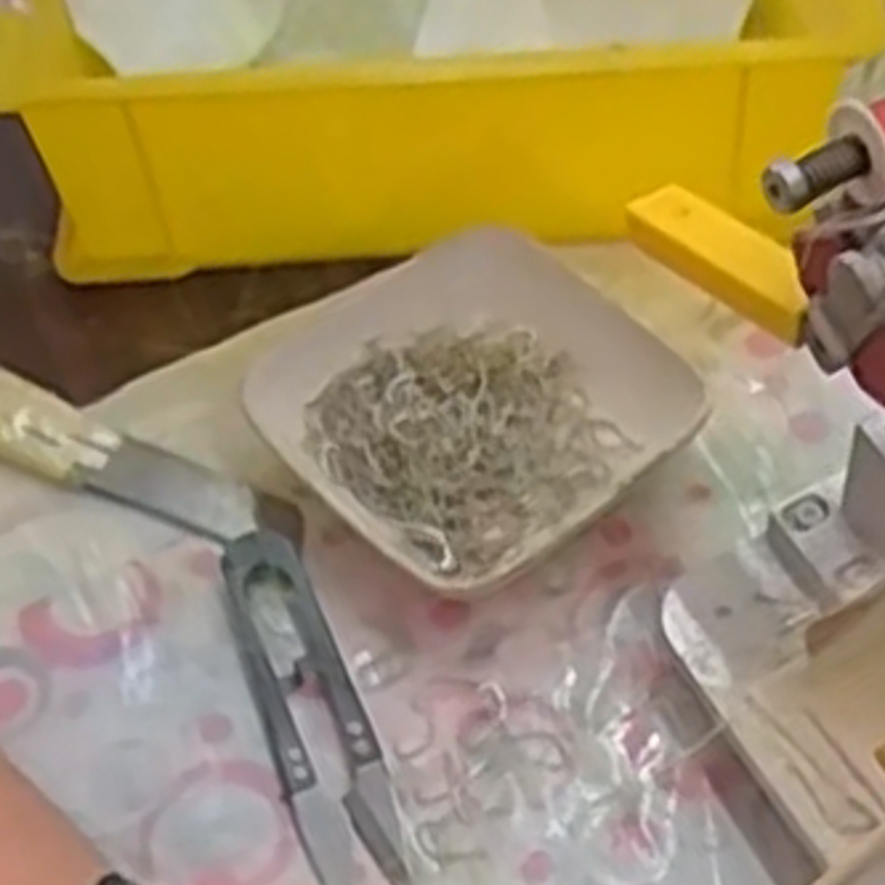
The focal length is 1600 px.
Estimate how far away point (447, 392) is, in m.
0.41
